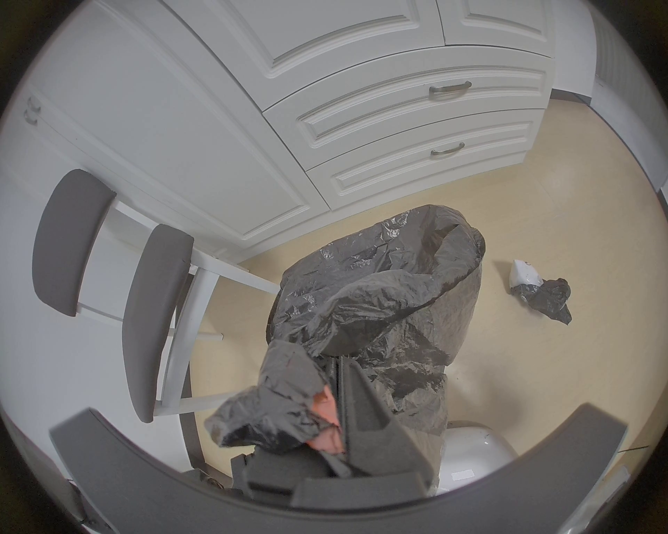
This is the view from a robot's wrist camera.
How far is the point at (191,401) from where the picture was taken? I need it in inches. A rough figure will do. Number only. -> 11
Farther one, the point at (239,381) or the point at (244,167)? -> point at (239,381)
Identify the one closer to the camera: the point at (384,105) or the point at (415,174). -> point at (384,105)
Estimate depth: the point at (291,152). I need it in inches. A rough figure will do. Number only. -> 15
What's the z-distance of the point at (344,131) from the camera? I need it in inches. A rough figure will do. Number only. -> 14
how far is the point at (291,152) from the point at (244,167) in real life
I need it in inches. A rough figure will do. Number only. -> 5
